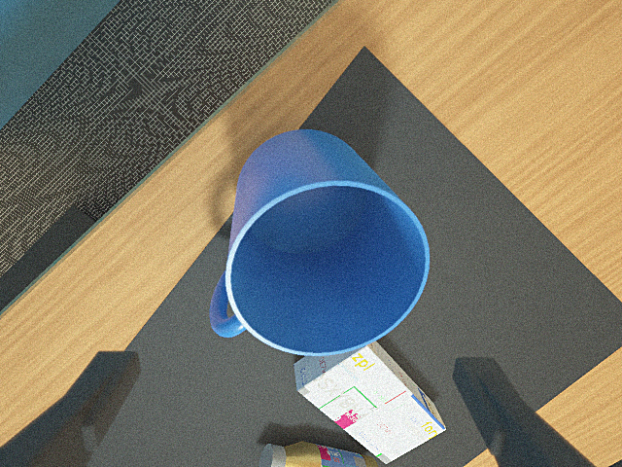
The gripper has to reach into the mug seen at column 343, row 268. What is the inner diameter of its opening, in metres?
0.09 m
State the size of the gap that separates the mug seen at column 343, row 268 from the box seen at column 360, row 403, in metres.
0.07 m
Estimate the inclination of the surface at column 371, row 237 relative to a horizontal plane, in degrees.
89°
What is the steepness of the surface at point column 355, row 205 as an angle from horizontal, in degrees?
0°
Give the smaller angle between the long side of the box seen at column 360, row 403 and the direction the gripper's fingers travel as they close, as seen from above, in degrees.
52°
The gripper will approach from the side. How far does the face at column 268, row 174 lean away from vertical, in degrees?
1°
